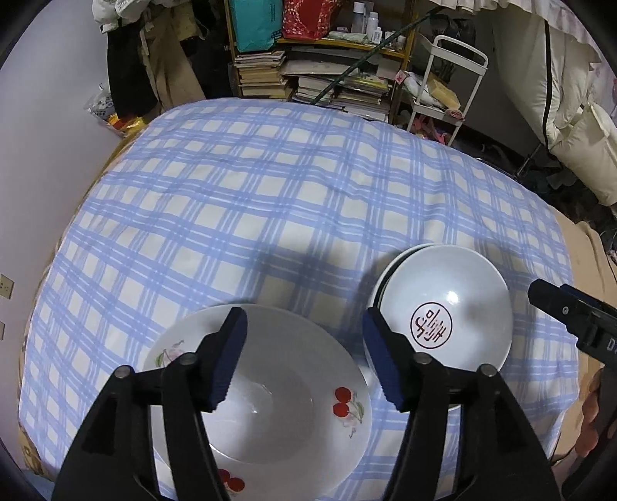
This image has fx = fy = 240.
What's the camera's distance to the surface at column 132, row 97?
617 mm
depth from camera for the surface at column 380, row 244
238 mm
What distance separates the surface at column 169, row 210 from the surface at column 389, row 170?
286 mm
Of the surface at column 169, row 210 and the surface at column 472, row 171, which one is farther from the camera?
The surface at column 472, row 171
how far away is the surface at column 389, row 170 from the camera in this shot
293 mm
